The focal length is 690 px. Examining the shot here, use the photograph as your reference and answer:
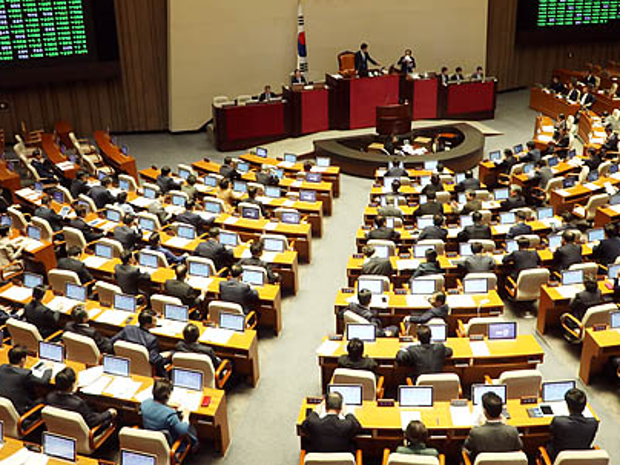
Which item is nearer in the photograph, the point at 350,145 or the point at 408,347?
the point at 408,347

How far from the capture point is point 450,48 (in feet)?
65.3

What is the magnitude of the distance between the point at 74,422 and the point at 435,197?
718 centimetres

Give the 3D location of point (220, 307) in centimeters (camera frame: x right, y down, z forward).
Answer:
(-101, 85, 794)

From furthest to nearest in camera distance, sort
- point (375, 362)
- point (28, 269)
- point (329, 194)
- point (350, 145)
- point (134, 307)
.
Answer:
point (350, 145) → point (329, 194) → point (28, 269) → point (134, 307) → point (375, 362)

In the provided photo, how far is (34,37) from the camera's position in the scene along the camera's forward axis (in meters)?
16.4

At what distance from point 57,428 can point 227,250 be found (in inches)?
155

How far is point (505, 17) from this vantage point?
2094 centimetres

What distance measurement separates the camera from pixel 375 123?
17697 millimetres

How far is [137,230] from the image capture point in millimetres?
10514

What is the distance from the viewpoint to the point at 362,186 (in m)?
14.6

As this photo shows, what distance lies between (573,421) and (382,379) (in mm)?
1912

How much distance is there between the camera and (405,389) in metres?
6.52

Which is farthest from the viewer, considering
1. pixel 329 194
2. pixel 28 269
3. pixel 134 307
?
pixel 329 194

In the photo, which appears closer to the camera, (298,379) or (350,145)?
(298,379)

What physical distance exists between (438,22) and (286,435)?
15199mm

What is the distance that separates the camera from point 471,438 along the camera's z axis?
5.92 m

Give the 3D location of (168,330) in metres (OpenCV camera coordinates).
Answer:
(-1.58, 1.09, 7.86)

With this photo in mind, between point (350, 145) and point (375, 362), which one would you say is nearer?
point (375, 362)

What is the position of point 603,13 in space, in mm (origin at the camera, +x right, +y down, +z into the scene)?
(9499, -7087, 21726)

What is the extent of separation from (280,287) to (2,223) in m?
4.87

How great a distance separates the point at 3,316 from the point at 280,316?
323 cm

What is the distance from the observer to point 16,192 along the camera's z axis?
1284 centimetres
